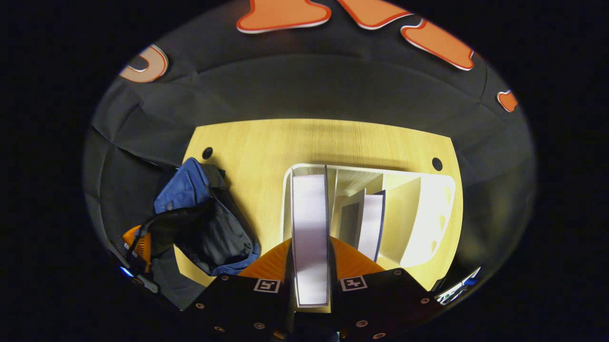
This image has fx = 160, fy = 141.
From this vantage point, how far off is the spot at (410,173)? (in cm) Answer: 24.4 centimeters
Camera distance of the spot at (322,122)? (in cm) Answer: 48.6 centimeters
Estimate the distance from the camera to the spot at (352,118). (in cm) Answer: 45.2 centimeters
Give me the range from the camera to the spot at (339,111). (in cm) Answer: 41.1 centimeters
